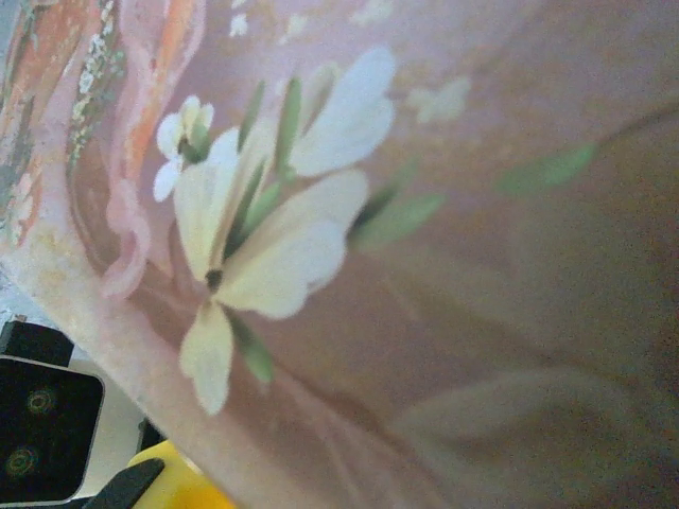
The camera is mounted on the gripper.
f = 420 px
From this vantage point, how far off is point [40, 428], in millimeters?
119 millimeters.

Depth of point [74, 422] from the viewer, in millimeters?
125 millimeters.

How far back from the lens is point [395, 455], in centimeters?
6.4 centimeters.

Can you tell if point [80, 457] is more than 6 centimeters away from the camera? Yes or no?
Yes.

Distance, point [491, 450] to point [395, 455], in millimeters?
15 millimeters.

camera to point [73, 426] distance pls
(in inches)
4.9 inches.

